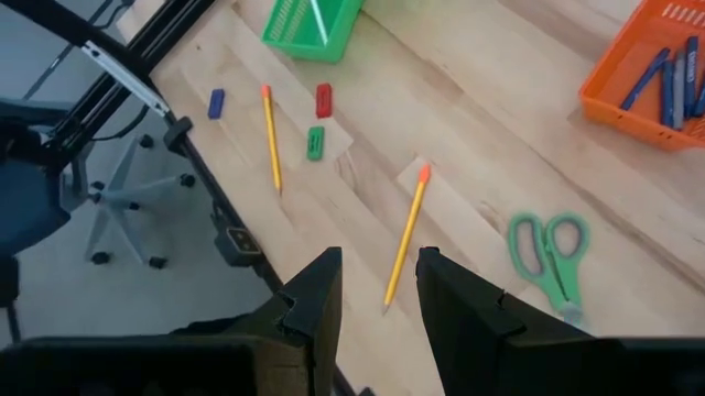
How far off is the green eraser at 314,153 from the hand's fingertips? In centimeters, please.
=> 39.3 cm
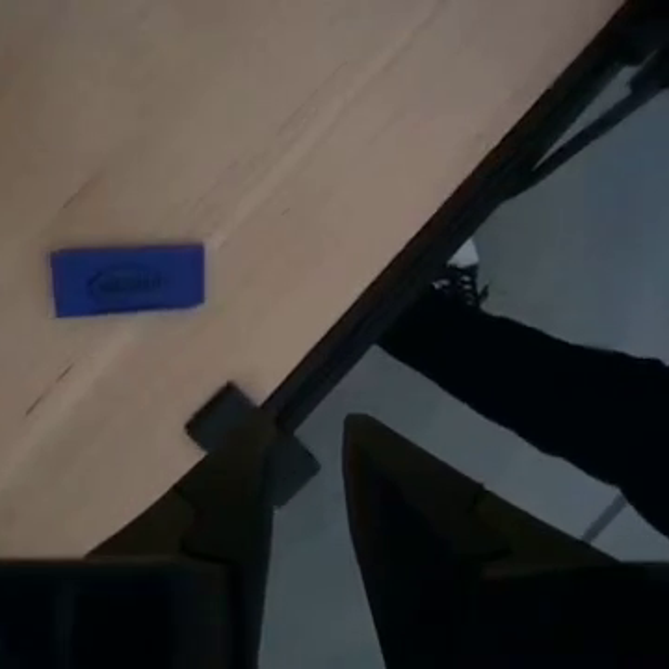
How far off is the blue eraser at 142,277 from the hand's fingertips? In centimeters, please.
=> 10.7 cm
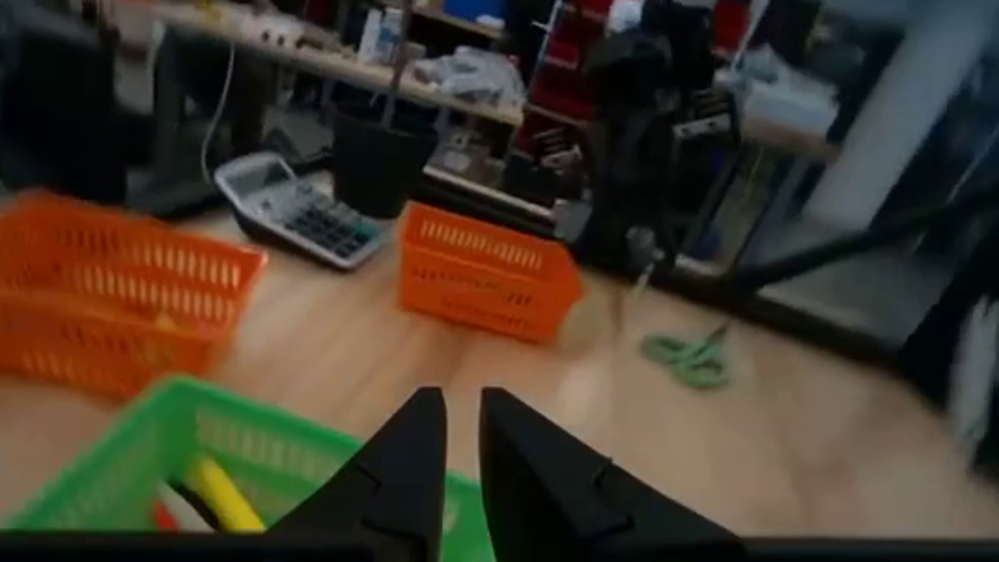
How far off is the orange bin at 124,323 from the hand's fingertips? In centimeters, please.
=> 22.9 cm
